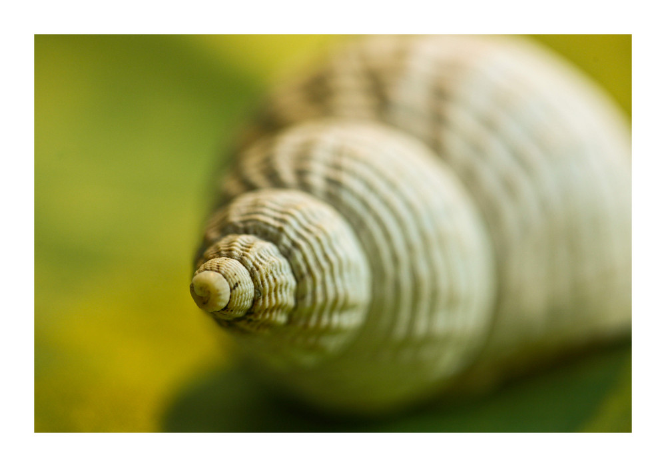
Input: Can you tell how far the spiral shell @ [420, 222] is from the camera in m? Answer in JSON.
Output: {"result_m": 0.036}
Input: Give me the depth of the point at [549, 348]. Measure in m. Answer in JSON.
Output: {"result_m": 0.043}
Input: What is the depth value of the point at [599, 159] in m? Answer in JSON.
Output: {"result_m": 0.042}
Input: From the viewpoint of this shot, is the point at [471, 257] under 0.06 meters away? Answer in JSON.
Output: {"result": true}
